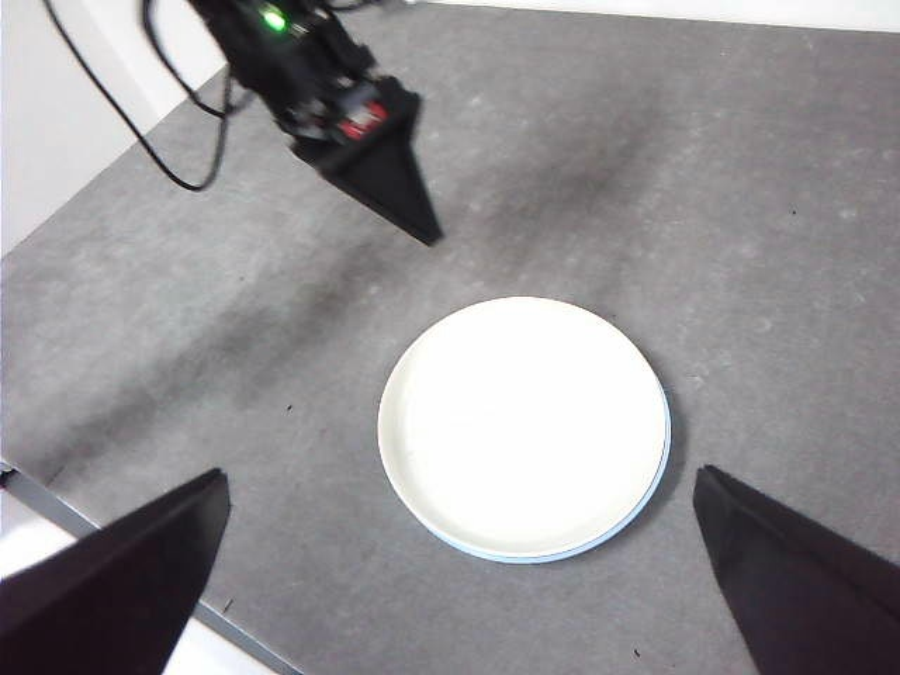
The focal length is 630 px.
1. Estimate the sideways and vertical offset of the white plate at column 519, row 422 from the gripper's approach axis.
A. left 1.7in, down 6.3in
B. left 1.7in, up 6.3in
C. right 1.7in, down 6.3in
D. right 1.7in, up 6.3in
C
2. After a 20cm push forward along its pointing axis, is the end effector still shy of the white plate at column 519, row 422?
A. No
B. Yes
B
